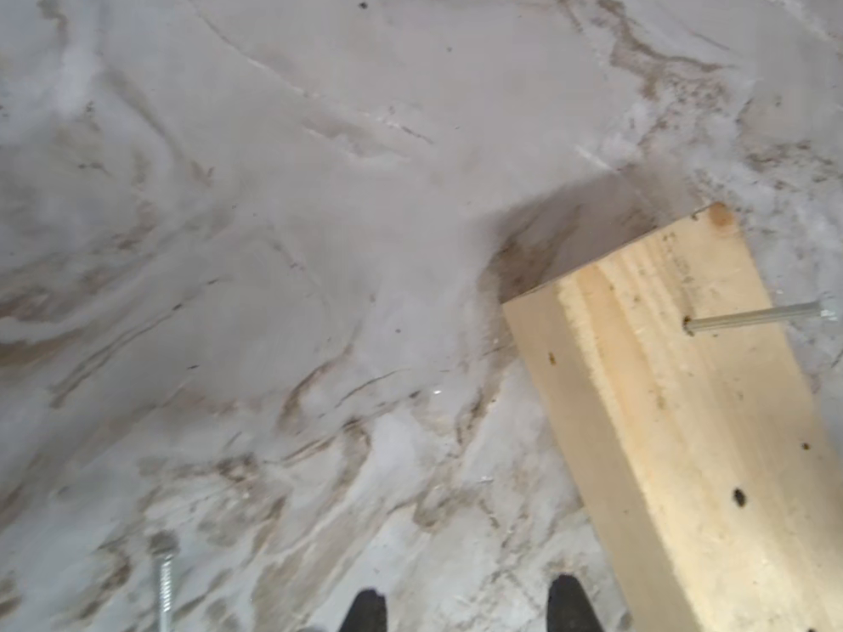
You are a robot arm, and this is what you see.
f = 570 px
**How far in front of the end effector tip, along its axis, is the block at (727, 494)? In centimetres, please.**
Around 6.9 cm forward.

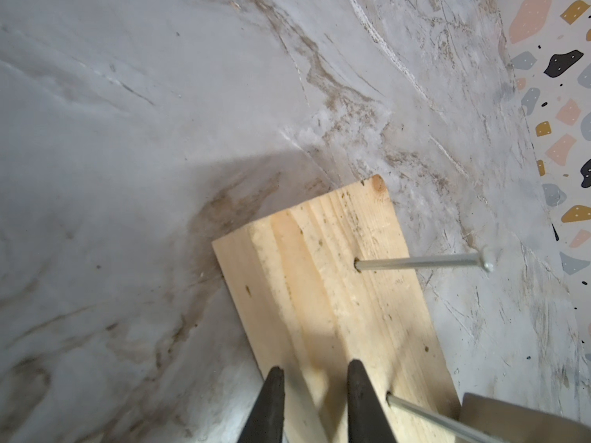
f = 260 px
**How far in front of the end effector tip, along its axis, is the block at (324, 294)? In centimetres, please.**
Around 1.5 cm forward.

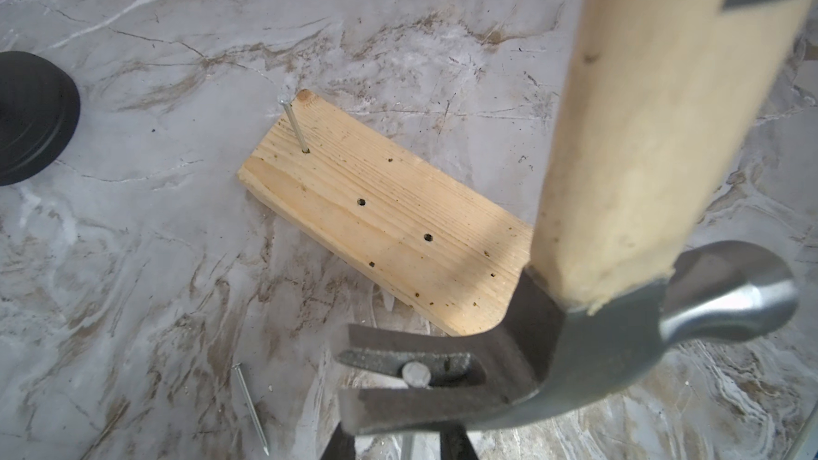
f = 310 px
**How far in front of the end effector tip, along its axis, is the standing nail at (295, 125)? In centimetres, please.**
Around 16.4 cm forward.

